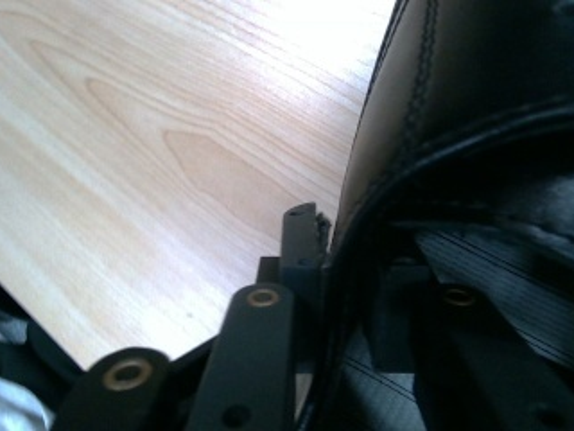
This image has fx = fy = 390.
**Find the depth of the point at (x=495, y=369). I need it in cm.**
Estimated at 5.4 cm.

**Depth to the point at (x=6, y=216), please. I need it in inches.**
Around 9.0 in.

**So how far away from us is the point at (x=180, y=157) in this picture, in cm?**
I'd estimate 18.6 cm.

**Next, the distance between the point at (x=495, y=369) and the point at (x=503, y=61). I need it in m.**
Looks like 0.044 m.

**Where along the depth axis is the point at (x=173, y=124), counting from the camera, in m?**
Around 0.188 m.

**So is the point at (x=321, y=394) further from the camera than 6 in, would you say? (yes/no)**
no

